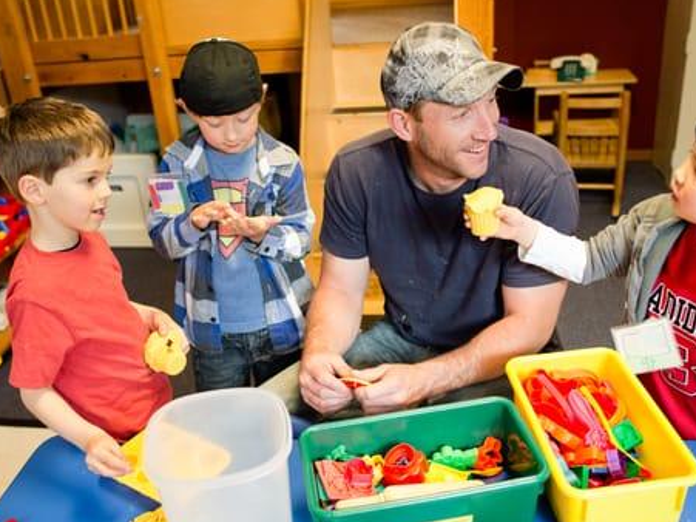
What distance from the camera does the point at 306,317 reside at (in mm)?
1836

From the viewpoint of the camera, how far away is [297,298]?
6.22 feet

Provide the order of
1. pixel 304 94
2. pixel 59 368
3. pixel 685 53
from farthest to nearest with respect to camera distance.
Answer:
1. pixel 685 53
2. pixel 304 94
3. pixel 59 368

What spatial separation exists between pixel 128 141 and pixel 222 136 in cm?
238

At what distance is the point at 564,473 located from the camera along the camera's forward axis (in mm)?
1022

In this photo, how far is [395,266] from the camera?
169 cm

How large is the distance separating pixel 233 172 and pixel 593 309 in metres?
1.90

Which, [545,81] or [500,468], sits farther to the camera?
[545,81]

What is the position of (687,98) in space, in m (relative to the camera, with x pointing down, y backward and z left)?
(-0.91, -3.99, -1.90)

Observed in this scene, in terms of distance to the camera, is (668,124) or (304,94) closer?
(304,94)

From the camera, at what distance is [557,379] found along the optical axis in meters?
1.18

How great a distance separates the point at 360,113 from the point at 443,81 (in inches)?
77.5

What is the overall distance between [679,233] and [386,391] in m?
0.63

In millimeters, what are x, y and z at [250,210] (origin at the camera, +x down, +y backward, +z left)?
(-126, -1806, 246)

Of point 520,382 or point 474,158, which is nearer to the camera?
point 520,382

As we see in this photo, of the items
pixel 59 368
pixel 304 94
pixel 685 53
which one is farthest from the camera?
pixel 685 53

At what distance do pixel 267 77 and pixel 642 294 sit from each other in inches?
119

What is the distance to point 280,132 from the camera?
3.97m

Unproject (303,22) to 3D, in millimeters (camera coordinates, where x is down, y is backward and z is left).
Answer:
(-1069, -3223, 201)

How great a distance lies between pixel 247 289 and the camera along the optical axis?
5.99 ft

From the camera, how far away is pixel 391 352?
5.87 feet

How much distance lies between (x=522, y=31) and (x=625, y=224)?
344cm

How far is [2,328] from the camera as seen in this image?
120 inches
